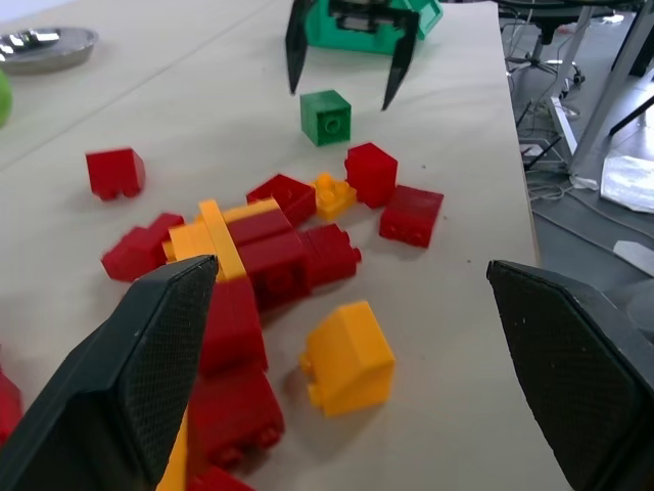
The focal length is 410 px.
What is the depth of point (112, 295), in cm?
22.0
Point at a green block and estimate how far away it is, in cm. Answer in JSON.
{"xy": [325, 113], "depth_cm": 32.8}
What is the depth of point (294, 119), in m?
0.388
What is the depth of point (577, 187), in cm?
152.6
